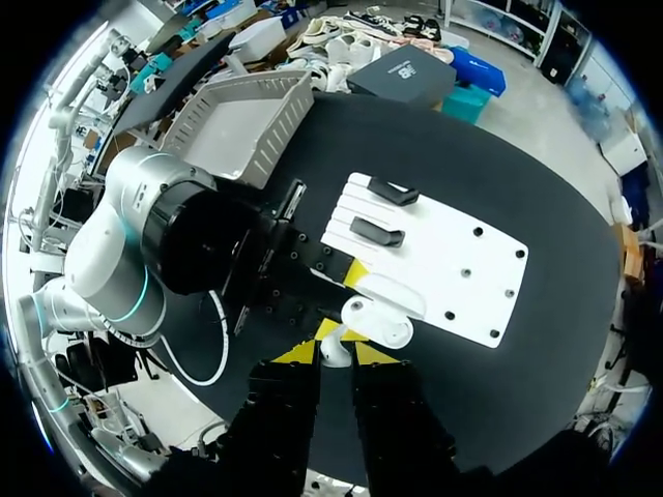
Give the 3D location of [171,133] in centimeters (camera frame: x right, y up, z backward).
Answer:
(-40.2, 31.1, -35.1)

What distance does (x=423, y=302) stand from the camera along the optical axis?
0.404 ft

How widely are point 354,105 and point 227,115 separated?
319 mm

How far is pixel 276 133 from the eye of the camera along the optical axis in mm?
299

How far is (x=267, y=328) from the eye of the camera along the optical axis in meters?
0.32

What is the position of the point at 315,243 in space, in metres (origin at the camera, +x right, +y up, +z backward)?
(-0.014, 0.011, -0.152)

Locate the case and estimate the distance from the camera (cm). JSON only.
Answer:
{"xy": [378, 320], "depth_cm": 13.3}

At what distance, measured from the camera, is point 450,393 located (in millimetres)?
246

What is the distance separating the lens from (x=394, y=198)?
271 mm

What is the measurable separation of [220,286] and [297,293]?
0.06 metres

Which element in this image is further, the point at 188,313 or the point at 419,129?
the point at 188,313

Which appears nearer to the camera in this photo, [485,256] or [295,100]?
[485,256]

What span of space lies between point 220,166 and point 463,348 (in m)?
0.54

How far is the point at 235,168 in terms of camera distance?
0.37 metres

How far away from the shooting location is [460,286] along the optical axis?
10.07 inches

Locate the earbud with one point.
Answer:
[334,351]

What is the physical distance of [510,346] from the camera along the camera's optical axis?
23.2cm

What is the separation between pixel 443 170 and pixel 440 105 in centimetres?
51.9

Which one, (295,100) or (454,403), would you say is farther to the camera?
(295,100)
